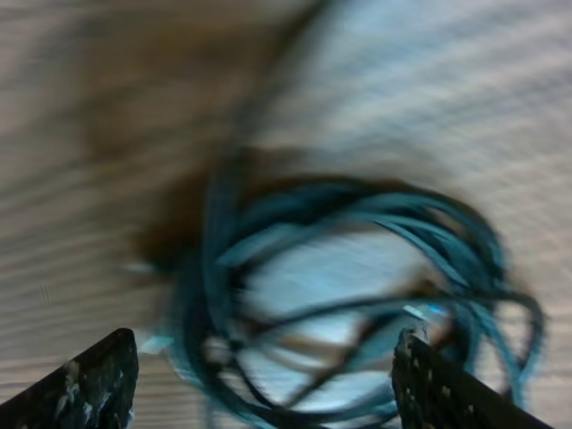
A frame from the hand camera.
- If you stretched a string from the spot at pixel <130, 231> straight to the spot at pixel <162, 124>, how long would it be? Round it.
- 0.04 m.
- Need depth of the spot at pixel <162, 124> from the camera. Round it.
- 0.12 m.
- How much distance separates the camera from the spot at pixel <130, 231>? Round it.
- 0.14 m.
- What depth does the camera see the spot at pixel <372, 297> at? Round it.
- 0.15 m.
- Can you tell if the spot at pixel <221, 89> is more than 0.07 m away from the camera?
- Yes.
